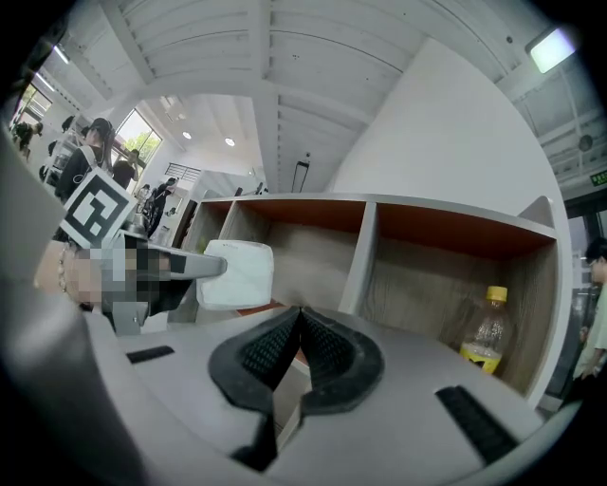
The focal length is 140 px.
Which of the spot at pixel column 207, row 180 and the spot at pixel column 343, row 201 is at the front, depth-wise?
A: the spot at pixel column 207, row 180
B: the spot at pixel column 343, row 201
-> B: the spot at pixel column 343, row 201
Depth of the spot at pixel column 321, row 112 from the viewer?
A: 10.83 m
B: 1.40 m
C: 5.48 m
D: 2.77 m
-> B: 1.40 m
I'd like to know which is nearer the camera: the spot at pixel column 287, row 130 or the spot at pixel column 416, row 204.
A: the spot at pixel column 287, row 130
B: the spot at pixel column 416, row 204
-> B: the spot at pixel column 416, row 204
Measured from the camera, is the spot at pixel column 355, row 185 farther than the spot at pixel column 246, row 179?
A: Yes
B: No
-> B: No
